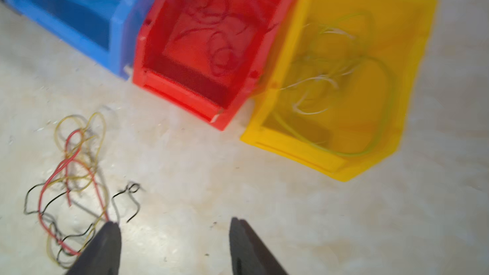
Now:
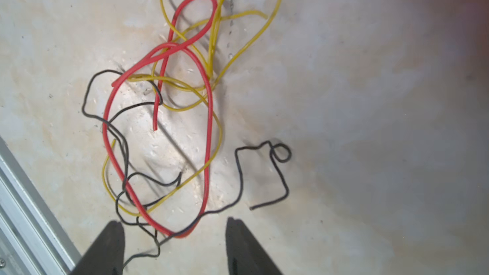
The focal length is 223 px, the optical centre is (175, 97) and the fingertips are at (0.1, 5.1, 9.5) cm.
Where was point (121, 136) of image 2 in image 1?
[52, 218]
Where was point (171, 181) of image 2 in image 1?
[86, 230]
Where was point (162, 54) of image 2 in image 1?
[64, 165]
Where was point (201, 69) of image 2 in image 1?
[84, 166]
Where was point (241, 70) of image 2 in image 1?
[105, 157]
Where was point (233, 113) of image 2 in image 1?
[108, 179]
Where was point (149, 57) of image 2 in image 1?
[58, 169]
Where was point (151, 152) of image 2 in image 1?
[74, 220]
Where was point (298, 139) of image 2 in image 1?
[140, 178]
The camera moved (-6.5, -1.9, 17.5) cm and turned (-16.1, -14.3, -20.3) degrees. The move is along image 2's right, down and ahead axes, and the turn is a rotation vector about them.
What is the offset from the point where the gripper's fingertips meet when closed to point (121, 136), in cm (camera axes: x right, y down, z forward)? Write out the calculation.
Same point in image 1: (52, 218)
Lens distortion: small, but non-square pixels can throw off triangulation
Depth ≈ 17.4 cm
Right of the camera = (x − centre x) × depth ÷ focal length = (121 − 175) × 17.4 ÷ 223 = -4.2 cm
Down from the camera = (y − centre y) × depth ÷ focal length = (136 − 97) × 17.4 ÷ 223 = 3.0 cm
Offset = (right, down, depth) − fingertips = (-4.2, 3.0, 17.4) − (0.1, 5.1, 9.5) = (-4.3, -2.1, 7.9) cm
Between the fingers? no
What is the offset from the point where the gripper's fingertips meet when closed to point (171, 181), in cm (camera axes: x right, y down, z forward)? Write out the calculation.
Same point in image 1: (86, 230)
Lens distortion: small, but non-square pixels can throw off triangulation
Depth ≈ 16.8 cm
Right of the camera ≈ -0.3 cm
Down from the camera ≈ 5.9 cm
Offset = (right, down, depth) − fingertips = (-0.3, 5.9, 16.8) − (0.1, 5.1, 9.5) = (-0.4, 0.8, 7.3) cm
Between the fingers? no
